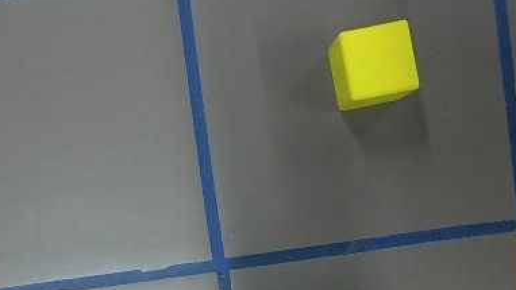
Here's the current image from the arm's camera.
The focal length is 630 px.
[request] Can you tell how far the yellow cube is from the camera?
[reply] approximately 43.8 cm
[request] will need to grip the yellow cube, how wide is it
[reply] approximately 5.7 cm
